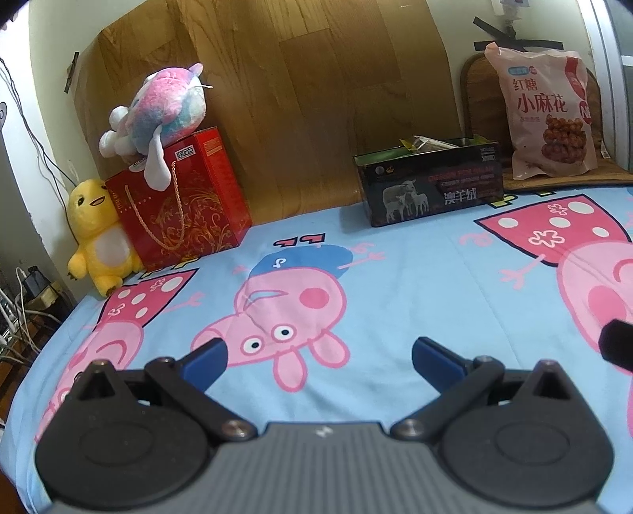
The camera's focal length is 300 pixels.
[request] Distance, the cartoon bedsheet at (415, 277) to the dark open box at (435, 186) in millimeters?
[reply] 155 mm
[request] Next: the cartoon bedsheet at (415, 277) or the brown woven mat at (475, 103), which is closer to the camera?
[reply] the cartoon bedsheet
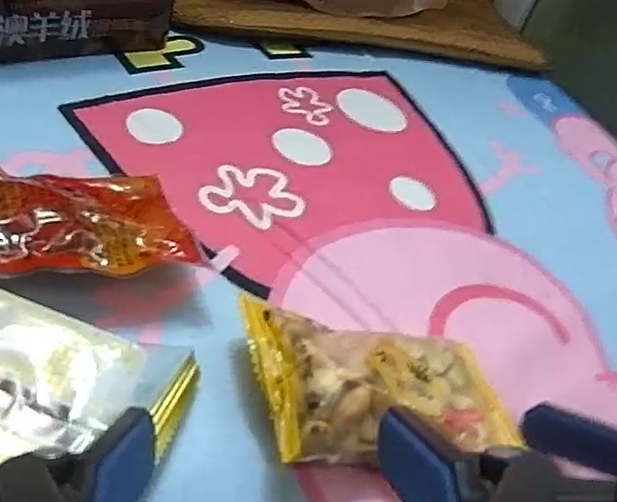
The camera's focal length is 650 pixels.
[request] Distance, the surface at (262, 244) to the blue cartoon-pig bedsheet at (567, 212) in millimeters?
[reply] 196 mm
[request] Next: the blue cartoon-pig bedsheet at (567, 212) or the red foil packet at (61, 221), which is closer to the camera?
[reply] the red foil packet
